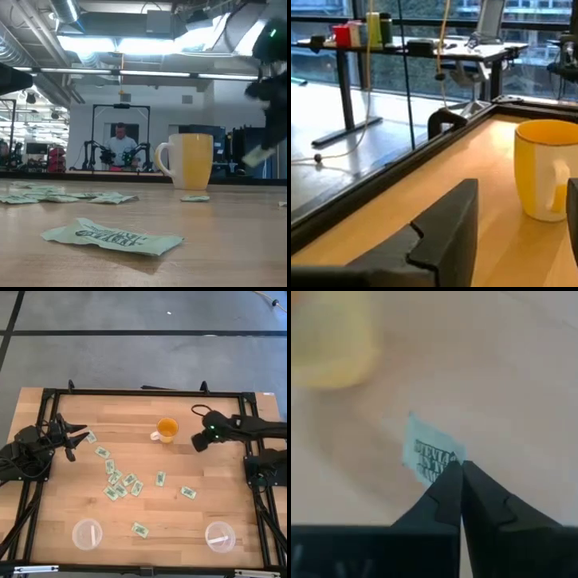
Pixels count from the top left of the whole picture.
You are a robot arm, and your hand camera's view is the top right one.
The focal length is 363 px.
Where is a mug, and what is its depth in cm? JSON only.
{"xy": [550, 167], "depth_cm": 38.2}
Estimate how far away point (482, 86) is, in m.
2.66
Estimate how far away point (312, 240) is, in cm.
38.3
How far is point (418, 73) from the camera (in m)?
3.55
